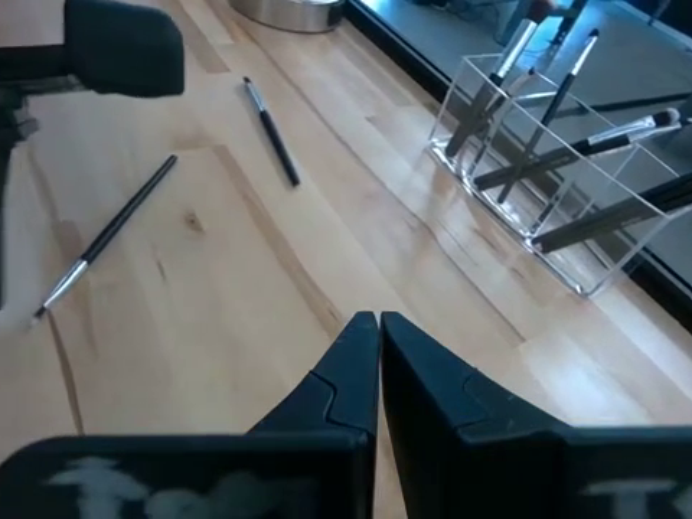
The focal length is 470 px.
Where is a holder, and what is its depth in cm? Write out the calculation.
Pixel: (561, 193)
Edge pixels: (455, 82), (642, 247)
Size in pixels = sqrt((642 - 455)^2 + (247 - 82)^2) = 249 px
True size: about 17.7 cm
Depth = focal length * true size / size in pixels = 470 * 17.7 / 249 = 33.4 cm
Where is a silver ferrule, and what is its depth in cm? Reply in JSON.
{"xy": [77, 271], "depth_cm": 23.9}
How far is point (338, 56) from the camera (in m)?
0.475
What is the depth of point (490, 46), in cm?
293.8
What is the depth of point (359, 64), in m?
0.474
